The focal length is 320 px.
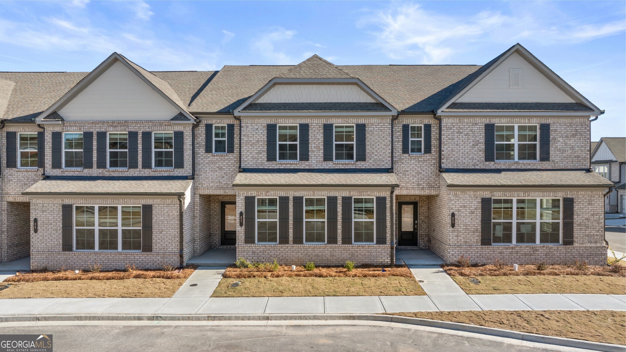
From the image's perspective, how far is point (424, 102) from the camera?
14.6 m

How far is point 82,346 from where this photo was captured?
752 cm

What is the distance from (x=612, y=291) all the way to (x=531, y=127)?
264 inches

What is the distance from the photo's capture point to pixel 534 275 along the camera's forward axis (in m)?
11.7

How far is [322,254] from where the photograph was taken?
12953 millimetres

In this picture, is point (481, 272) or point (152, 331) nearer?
point (152, 331)

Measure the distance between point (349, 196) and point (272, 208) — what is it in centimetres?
319

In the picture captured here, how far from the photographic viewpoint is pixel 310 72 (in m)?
13.9

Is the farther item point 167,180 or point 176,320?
point 167,180

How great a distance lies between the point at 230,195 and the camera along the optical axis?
15.4 meters

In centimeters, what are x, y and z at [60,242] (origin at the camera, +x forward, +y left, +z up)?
(1289, 1016, -266)

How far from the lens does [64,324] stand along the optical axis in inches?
342

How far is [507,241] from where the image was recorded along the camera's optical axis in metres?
13.1

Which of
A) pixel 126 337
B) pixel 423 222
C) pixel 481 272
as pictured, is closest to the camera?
pixel 126 337

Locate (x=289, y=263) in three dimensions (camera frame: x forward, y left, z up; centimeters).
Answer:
(1297, 95, -353)

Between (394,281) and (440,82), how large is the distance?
419 inches

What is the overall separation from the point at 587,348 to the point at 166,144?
15.2 meters

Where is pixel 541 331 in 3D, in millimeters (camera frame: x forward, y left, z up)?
(7824, -5586, -3786)

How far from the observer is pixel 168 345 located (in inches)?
296

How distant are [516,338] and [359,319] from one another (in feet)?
12.3

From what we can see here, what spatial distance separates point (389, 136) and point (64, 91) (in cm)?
1592

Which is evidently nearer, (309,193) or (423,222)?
(309,193)

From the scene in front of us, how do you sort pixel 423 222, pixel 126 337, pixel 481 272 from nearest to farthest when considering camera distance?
pixel 126 337 < pixel 481 272 < pixel 423 222
